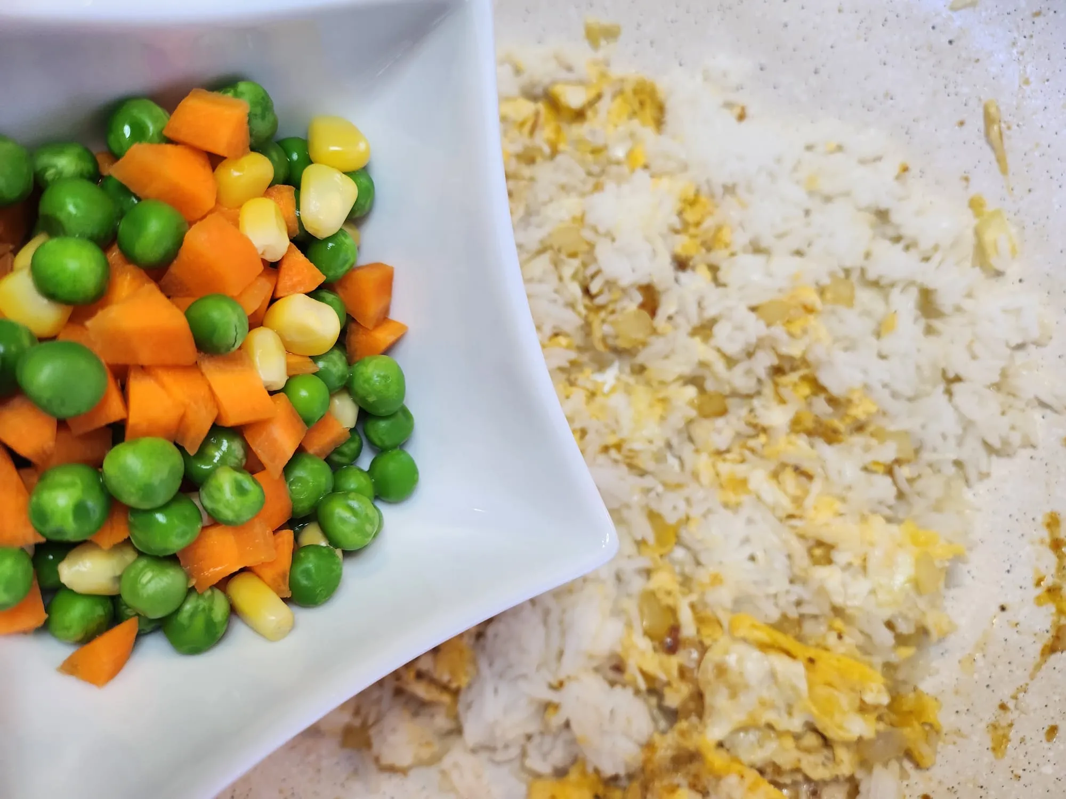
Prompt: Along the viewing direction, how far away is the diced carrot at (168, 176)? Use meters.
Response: 0.143

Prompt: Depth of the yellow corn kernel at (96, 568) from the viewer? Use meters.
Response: 0.143

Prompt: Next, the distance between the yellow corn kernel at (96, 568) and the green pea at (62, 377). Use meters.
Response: 0.026

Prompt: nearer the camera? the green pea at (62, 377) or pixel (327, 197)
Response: green pea at (62, 377)

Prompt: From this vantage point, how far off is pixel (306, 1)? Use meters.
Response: 0.145

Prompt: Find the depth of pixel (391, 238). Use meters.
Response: 0.166

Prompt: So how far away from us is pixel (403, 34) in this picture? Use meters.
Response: 0.157

